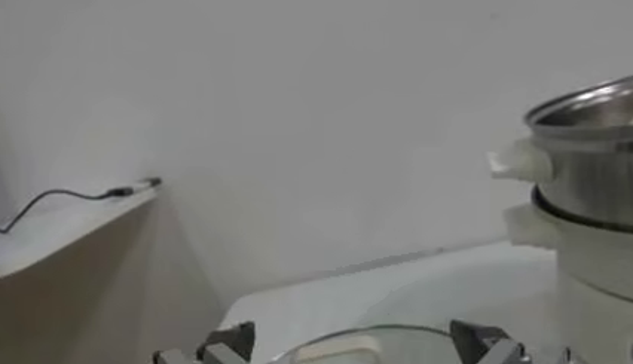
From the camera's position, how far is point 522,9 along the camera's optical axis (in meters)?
0.673

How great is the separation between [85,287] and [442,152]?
0.636 metres

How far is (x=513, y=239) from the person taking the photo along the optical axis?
41.2 centimetres

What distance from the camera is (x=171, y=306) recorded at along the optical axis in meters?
0.830

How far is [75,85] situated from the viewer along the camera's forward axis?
76.4cm

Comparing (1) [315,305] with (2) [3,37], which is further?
(2) [3,37]

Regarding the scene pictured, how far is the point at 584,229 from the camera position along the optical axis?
0.347 meters

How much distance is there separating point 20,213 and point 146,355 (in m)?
0.321

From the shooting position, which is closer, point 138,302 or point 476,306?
point 476,306

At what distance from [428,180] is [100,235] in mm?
540

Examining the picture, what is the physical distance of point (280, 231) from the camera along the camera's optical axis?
2.558 feet

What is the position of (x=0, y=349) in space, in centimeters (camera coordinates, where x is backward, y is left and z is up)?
(-88.3, 58.0, -30.8)

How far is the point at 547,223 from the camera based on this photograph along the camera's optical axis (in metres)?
0.391

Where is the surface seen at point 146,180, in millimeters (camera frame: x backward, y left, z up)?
(-776, 267, 1)

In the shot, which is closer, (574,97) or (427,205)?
(574,97)

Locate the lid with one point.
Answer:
(332, 340)

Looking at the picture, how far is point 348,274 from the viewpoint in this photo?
30.57 inches

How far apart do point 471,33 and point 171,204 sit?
519 mm
